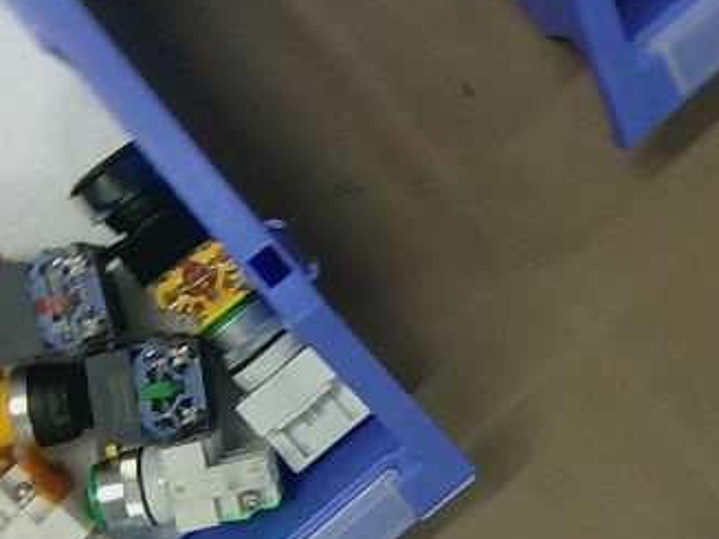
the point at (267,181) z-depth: 41.8 cm.
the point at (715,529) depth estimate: 42.5 cm.
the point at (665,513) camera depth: 42.4 cm.
